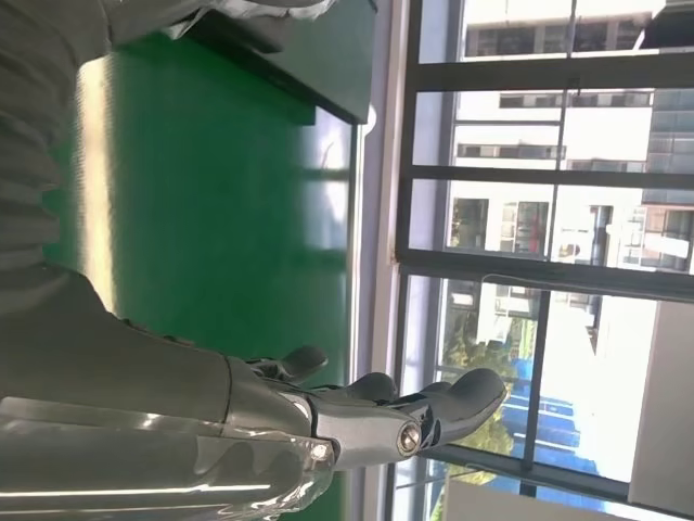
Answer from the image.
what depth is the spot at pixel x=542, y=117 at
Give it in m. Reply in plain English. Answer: I'd say 2.09 metres.
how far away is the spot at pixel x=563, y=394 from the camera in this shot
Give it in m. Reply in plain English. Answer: Close to 2.18 metres.
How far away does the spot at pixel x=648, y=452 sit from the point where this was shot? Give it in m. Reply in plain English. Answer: It's about 1.82 metres away.
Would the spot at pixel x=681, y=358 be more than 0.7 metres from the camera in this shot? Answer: Yes
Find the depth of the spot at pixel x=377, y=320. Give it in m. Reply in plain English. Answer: About 2.32 metres from the camera.
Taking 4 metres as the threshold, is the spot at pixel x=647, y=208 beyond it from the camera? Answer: No
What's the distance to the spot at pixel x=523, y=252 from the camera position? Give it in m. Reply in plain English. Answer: The spot at pixel x=523, y=252 sits about 2.18 metres away.
